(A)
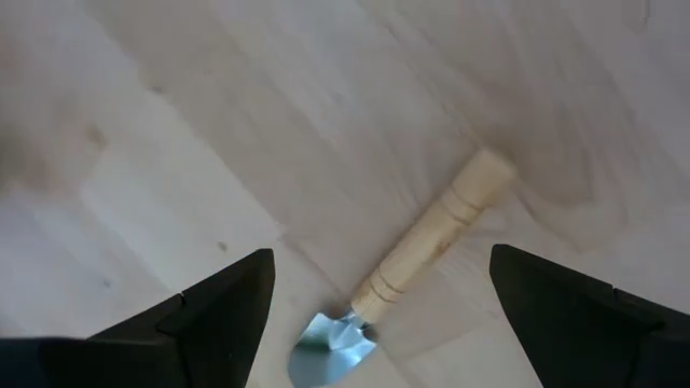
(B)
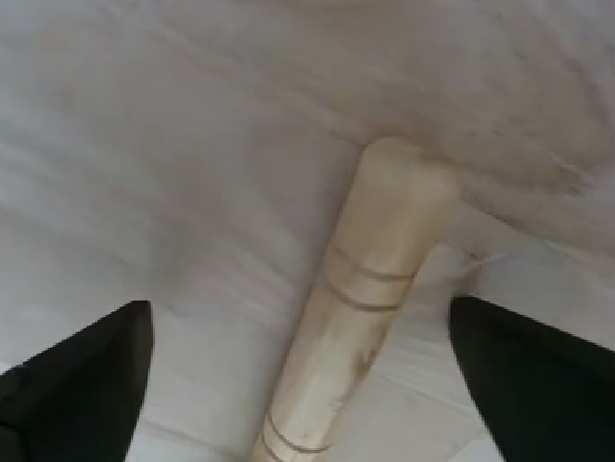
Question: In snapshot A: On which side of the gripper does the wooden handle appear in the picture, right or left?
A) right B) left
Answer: A

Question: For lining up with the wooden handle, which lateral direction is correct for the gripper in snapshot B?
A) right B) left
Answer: A

